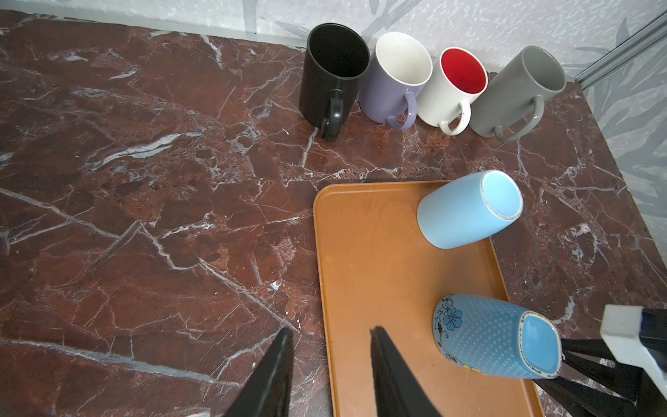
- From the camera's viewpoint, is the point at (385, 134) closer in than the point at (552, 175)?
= Yes
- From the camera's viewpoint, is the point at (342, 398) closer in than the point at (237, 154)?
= Yes
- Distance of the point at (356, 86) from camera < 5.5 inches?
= No
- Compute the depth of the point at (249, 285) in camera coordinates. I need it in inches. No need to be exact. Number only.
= 11
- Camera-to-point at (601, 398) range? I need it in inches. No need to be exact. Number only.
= 8
